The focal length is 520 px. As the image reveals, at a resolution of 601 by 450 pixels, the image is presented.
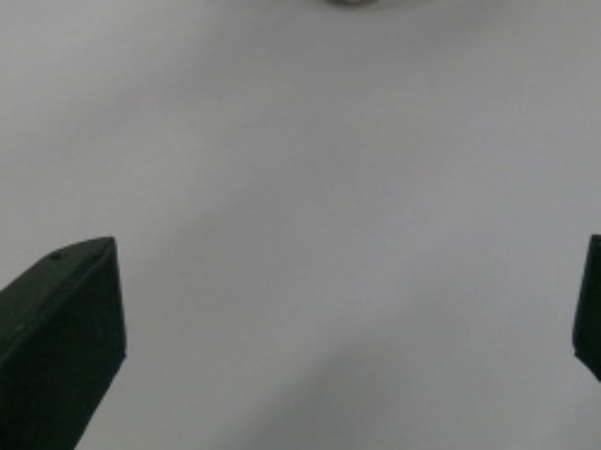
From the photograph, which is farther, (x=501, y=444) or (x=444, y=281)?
(x=444, y=281)

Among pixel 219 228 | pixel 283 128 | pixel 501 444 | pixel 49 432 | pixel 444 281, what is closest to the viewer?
pixel 49 432

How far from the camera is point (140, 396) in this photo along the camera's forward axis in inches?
5.95

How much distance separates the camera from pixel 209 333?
0.160 m

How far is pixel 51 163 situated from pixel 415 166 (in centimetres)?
14.6

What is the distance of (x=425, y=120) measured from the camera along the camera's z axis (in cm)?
20.2

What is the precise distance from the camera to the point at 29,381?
6.5cm

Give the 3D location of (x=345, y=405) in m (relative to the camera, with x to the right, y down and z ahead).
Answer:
(0.012, 0.050, 0.143)

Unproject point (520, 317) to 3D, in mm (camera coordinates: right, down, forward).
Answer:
(64, 27, 152)

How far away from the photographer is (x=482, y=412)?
13.8 cm

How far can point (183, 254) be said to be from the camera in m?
0.178

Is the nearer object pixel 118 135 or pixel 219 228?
pixel 219 228

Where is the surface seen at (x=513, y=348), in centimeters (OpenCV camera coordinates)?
(6.0, 3.5, 14.7)

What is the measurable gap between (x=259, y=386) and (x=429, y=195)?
0.284 feet

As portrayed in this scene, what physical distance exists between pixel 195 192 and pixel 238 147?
2.6 centimetres

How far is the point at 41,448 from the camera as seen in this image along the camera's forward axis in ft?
0.222

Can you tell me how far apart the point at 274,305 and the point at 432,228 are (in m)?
0.058

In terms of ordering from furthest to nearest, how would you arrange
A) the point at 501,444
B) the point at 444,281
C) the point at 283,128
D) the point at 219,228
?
the point at 283,128, the point at 219,228, the point at 444,281, the point at 501,444

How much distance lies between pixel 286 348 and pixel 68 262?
0.086 m

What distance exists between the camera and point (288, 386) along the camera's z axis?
5.82 inches

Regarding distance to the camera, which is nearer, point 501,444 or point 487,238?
point 501,444

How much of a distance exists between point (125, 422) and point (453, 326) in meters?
0.099

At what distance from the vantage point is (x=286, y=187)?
191 millimetres
